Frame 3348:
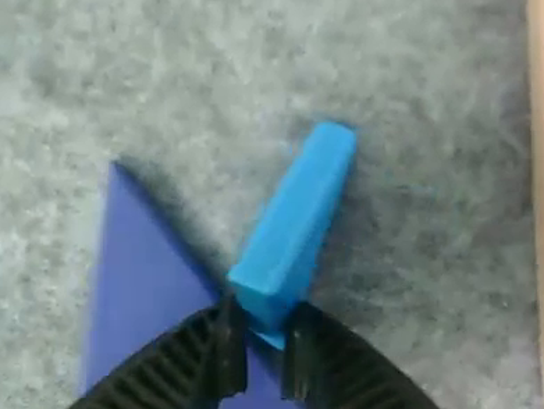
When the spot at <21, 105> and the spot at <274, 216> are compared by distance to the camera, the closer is the spot at <274, 216>.
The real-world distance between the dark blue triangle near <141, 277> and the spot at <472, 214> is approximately 74 mm.
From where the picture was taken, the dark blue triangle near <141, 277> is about 143 mm away.
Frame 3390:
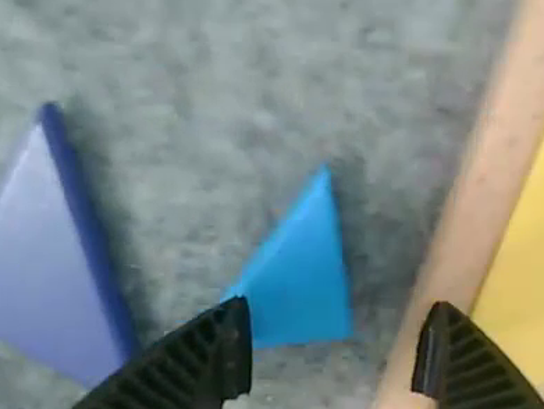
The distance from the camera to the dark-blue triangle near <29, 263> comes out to 134 mm.
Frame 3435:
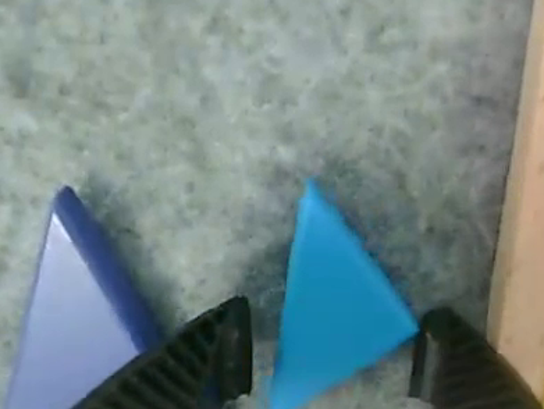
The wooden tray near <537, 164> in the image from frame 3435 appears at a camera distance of 111 mm.
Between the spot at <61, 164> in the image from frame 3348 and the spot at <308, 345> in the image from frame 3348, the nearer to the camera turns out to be the spot at <308, 345> in the image from frame 3348.
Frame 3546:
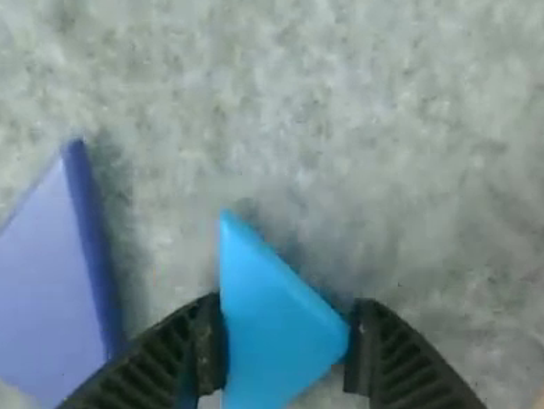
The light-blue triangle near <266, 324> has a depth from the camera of 117 mm.
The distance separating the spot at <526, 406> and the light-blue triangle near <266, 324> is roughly 65 mm.
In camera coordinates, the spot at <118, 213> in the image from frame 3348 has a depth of 140 mm.
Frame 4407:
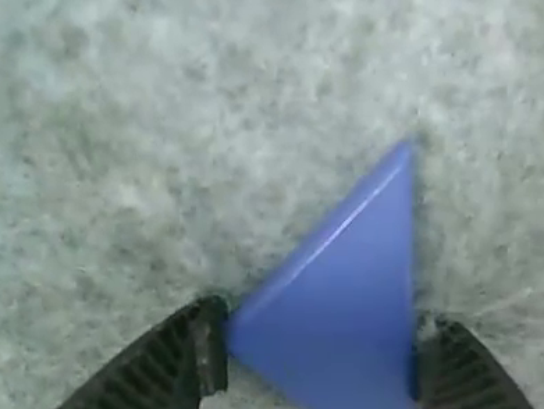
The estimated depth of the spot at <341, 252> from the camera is 122 mm.
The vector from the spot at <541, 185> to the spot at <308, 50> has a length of 55 mm.
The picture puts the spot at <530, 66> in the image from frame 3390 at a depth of 116 mm.
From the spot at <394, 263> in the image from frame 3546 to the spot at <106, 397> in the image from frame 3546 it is 63 mm.
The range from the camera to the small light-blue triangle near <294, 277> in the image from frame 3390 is 130 mm.
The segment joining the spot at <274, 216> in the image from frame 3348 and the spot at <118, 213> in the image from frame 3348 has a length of 40 mm.
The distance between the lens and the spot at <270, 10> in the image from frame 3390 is 123 mm.
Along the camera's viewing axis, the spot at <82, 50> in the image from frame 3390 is 129 mm out.
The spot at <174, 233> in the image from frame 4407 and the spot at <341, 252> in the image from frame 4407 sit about 34 mm from each other.
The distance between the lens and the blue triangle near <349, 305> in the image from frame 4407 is 125 mm.
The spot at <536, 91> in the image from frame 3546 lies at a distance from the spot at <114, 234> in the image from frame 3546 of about 87 mm.
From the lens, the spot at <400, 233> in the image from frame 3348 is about 136 mm away.
